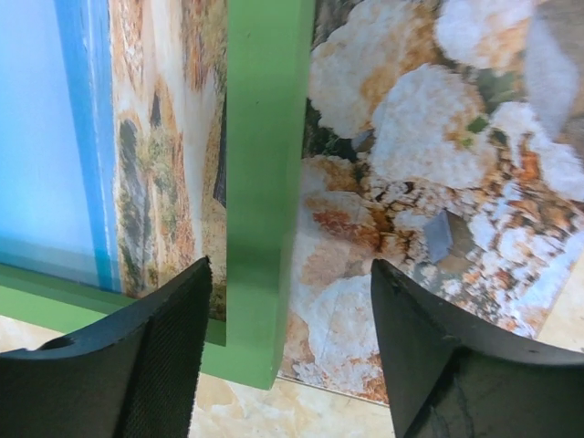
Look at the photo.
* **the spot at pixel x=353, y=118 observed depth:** 137 mm
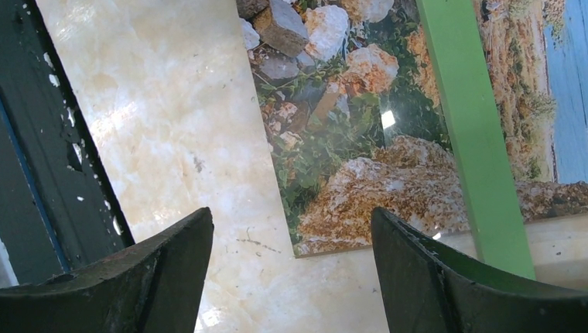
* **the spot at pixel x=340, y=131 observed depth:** 204 mm
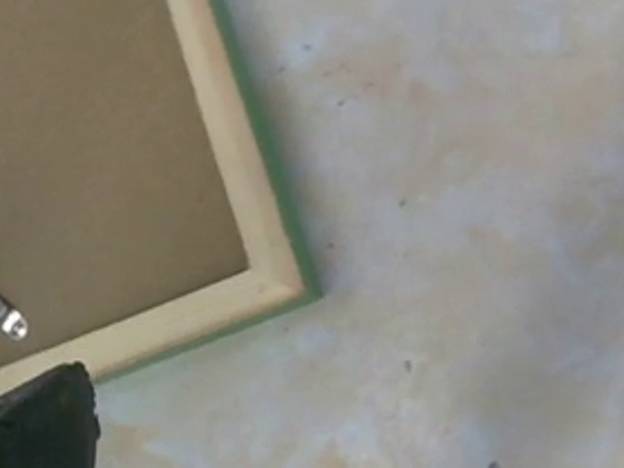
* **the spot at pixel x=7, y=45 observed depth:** 379 mm
